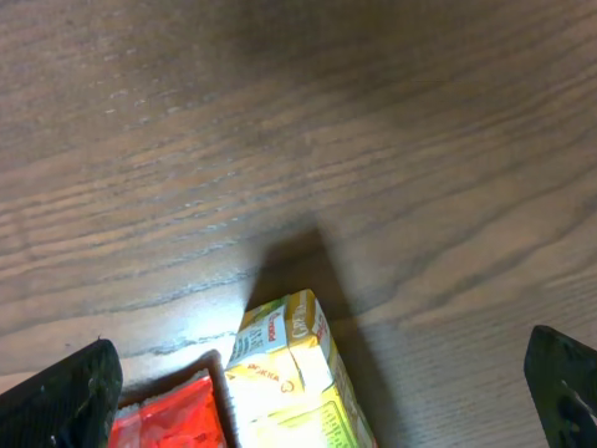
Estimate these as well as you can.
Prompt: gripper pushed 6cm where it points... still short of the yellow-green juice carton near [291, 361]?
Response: no

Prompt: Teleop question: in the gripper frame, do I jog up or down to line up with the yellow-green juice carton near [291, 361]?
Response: down

